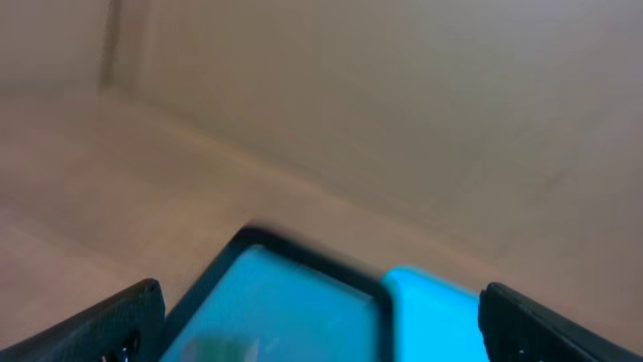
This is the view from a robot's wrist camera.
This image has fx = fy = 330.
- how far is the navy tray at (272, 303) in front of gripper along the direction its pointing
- around 170 mm
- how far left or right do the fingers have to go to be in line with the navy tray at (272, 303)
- left 50 mm
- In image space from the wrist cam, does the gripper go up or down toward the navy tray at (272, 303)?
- down
